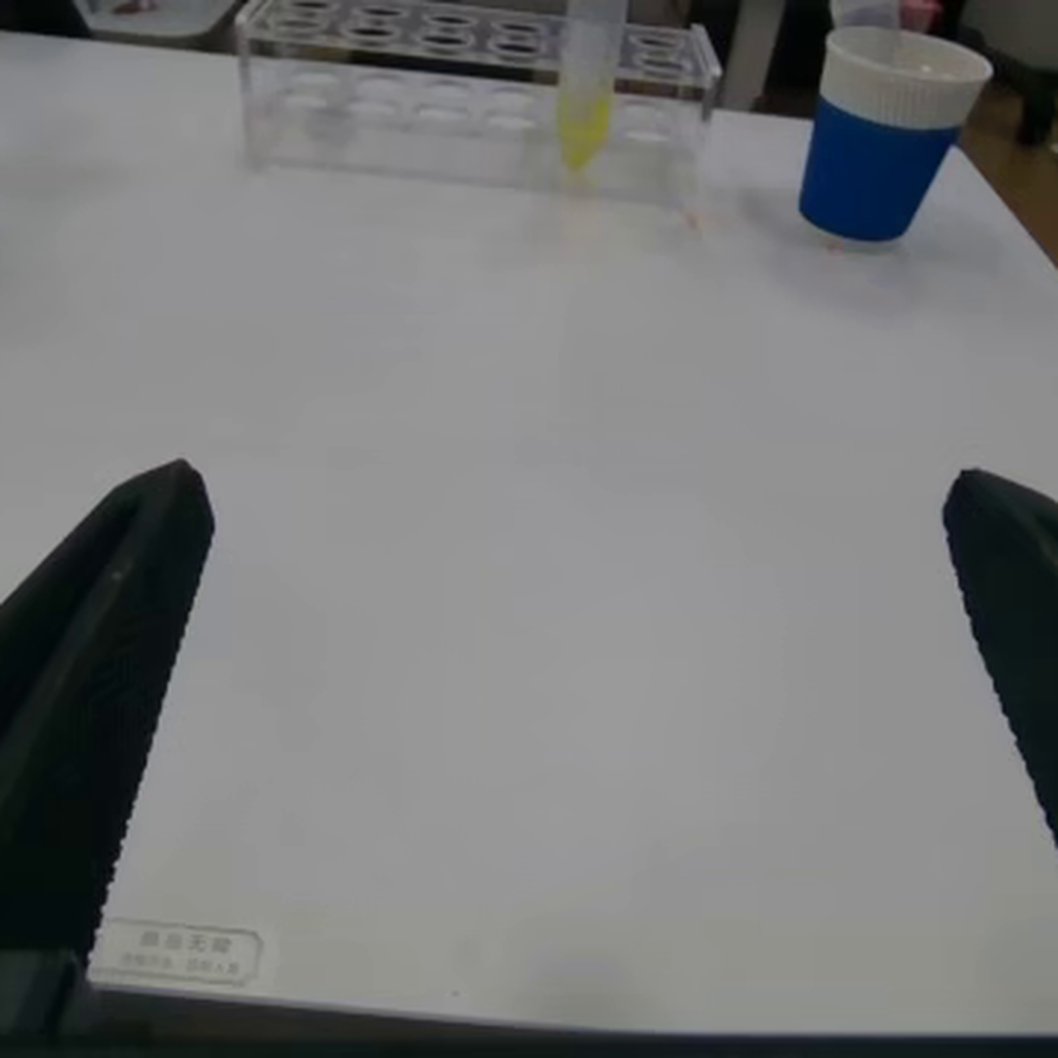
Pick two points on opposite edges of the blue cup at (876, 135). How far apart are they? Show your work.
Real size: about 6.3 cm
Edge pixels: (816, 124), (946, 148)
Size in pixels = sqrt((946 - 816)^2 + (148 - 124)^2) = 132 px
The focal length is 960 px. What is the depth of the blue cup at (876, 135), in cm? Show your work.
Distance = focal length * real size / size in pixels = 960 * 6.3 / 132 = 45.8 cm
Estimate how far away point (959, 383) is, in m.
0.415
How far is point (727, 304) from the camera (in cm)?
44.5
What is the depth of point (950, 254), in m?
0.507
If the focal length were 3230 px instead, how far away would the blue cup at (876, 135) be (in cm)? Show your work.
Distance = focal length * real size / size in pixels = 3230 * 6.3 / 132 = 154.2 cm
